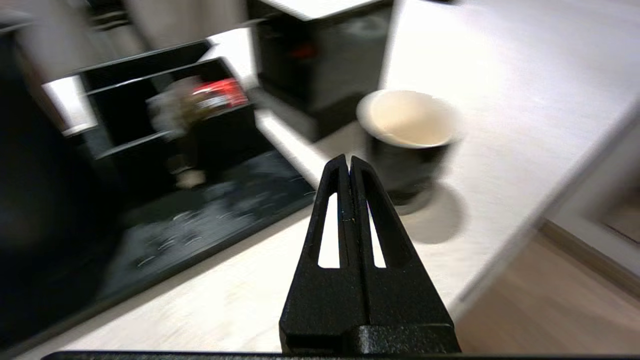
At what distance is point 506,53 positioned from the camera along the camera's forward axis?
0.641 meters

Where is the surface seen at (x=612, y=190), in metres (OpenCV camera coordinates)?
(0.865, 0.021, 0.963)

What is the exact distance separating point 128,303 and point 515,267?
1156mm

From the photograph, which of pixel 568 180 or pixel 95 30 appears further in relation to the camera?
pixel 95 30

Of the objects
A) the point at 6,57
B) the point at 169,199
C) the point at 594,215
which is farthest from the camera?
the point at 594,215

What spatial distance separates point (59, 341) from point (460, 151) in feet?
1.499

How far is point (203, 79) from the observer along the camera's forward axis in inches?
14.73

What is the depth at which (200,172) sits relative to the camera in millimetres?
356

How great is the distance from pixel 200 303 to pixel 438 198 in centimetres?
26.8

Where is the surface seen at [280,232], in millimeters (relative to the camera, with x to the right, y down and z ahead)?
(-42, 49, 327)

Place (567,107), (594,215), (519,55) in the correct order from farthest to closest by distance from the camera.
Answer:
1. (594,215)
2. (519,55)
3. (567,107)

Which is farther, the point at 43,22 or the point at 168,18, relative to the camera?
the point at 168,18

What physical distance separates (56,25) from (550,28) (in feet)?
5.315

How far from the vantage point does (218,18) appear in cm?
130.9

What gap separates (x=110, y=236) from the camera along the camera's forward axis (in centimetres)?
30.4

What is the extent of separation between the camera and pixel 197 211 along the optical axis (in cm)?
32.7

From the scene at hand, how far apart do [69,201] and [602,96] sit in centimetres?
75.6

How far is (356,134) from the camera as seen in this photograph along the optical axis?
439mm

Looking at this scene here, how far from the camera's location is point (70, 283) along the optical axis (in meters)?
0.271

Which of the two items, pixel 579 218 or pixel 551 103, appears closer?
pixel 551 103

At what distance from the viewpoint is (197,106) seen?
31.9 cm

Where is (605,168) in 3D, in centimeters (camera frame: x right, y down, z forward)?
(83.5, -4.2, 95.2)

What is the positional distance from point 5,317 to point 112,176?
13.6 centimetres
